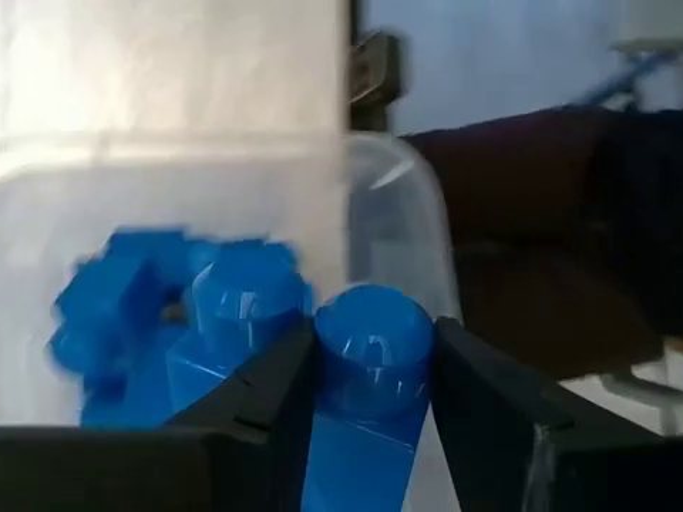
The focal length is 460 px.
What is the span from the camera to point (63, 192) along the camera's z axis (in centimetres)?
27.9

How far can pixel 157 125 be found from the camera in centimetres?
30.8

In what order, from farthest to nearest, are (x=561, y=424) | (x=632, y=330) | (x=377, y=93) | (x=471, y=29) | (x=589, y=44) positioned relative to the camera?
(x=589, y=44)
(x=471, y=29)
(x=632, y=330)
(x=377, y=93)
(x=561, y=424)

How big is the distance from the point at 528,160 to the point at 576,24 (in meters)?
1.348

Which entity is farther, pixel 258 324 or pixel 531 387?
pixel 258 324

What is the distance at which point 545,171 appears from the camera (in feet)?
2.491

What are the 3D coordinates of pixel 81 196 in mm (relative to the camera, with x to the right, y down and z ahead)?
(-166, -38, 283)

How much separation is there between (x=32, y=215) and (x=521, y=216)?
708 millimetres

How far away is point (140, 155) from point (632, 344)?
0.765 m

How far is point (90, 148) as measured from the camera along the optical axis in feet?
0.501

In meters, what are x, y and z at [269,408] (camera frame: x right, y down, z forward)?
(-0.010, 0.021, 0.064)

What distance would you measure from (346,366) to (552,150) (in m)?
0.775

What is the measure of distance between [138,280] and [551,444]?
0.195 meters

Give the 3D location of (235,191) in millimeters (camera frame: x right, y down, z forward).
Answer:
(-76, -46, 327)

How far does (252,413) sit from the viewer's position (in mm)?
62

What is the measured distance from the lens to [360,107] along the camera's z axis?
35.4 centimetres

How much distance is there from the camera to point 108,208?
0.951 ft

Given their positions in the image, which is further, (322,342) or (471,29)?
(471,29)

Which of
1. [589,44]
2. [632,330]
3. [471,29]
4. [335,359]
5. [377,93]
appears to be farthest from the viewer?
[589,44]

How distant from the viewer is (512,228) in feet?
2.614

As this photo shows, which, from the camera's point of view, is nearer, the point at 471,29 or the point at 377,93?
the point at 377,93

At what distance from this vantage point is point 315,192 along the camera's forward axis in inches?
13.93

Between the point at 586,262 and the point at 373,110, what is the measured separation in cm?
56.2
